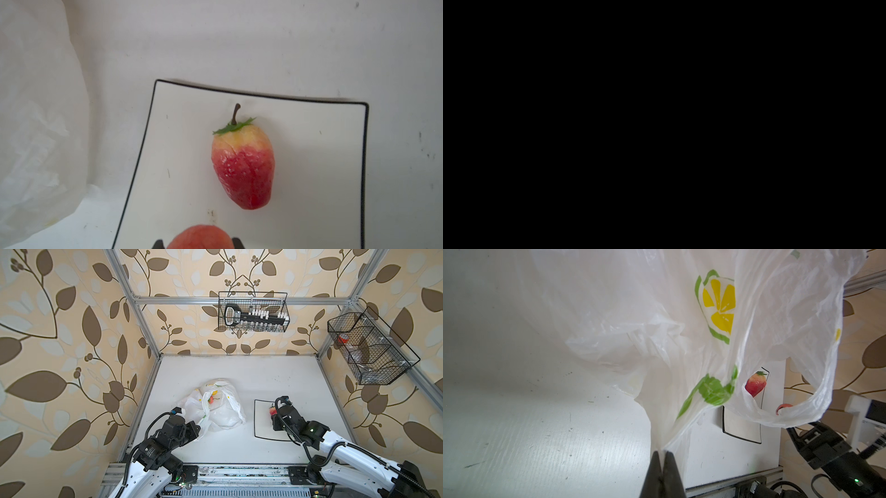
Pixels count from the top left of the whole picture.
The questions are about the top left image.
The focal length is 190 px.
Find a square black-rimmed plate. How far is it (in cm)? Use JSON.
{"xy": [169, 152], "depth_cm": 21.3}
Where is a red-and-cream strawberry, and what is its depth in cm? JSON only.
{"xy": [243, 167], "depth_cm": 15.5}
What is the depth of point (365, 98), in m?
0.203
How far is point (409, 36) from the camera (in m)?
0.216
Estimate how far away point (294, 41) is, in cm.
23.4
